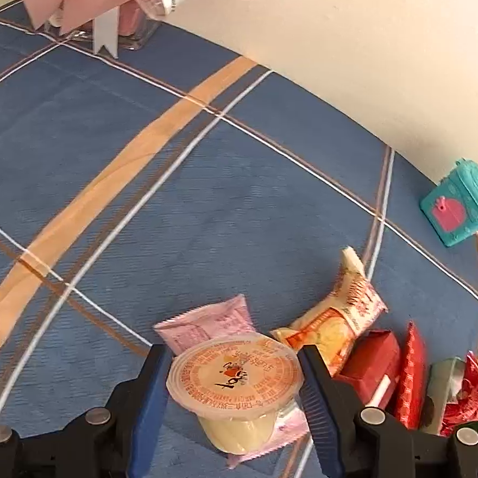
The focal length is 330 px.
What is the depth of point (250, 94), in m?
0.353
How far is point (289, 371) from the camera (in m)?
0.110
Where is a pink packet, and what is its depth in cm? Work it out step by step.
Position in the image: (227, 318)
Edges: (163, 339), (248, 312)
Span in pixels = sqrt((248 - 163)^2 + (339 - 312)^2) = 89 px
Physical span: about 5.6 cm
Distance = focal length * physical span / span in pixels = 330 * 5.6 / 89 = 20.8 cm
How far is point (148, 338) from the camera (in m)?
0.212
